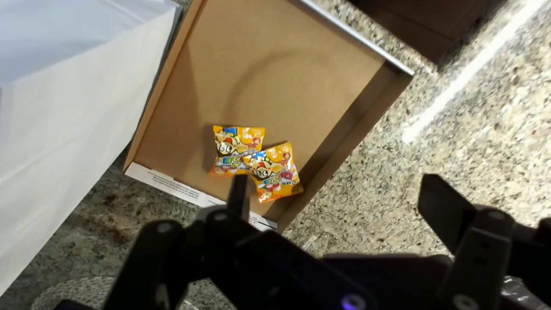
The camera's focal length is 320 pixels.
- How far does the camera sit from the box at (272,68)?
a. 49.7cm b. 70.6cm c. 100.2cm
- a
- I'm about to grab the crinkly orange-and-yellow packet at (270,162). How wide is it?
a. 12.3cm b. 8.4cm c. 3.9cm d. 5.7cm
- b
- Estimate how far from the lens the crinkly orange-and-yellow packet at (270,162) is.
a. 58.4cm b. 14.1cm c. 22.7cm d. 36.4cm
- a
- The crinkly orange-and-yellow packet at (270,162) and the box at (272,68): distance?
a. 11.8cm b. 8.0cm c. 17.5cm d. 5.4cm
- c
